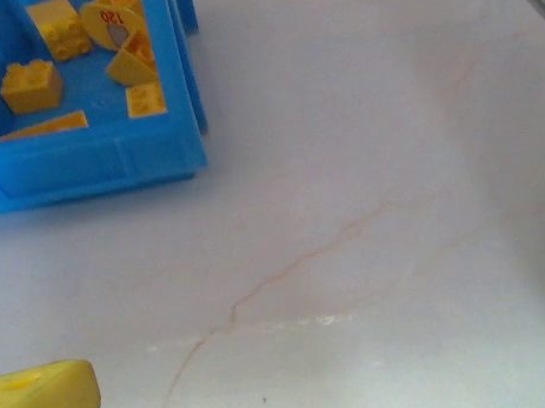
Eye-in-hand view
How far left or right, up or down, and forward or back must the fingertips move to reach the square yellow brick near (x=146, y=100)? To get to the square yellow brick near (x=146, y=100): 11.9 cm left, 0.7 cm up and 23.8 cm forward.
